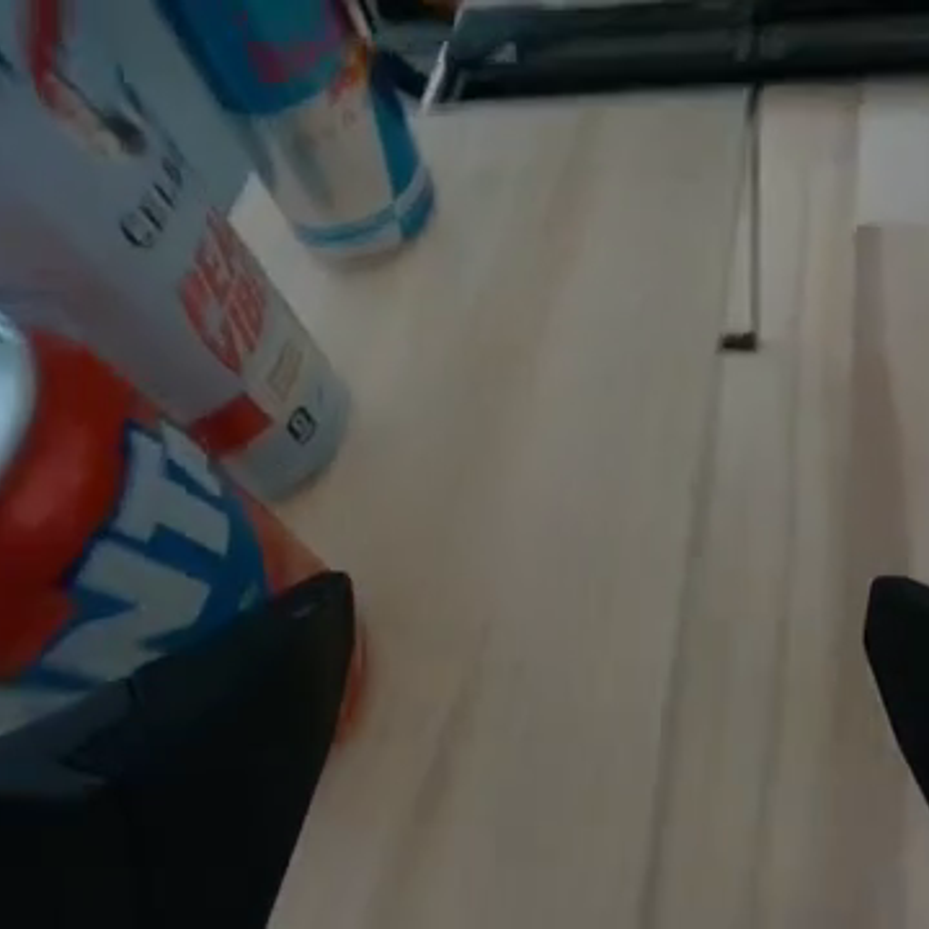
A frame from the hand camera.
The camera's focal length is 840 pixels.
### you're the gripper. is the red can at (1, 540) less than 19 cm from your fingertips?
yes

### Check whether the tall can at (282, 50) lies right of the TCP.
no

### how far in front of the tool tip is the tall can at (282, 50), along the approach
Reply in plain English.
The remaining forward travel before the fingers are even with the tall can at (282, 50) is 0.156 m.

